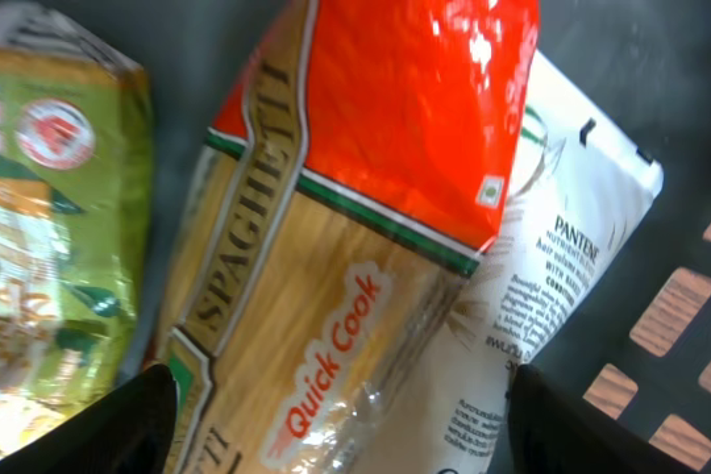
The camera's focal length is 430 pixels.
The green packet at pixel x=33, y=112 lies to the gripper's left.
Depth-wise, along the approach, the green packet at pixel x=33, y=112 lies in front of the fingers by 0.9in.
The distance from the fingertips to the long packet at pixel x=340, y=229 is 1.4in.
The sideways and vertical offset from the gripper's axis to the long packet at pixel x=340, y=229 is 0.1in to the right and 1.4in up.
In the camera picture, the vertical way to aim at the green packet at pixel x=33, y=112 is up.
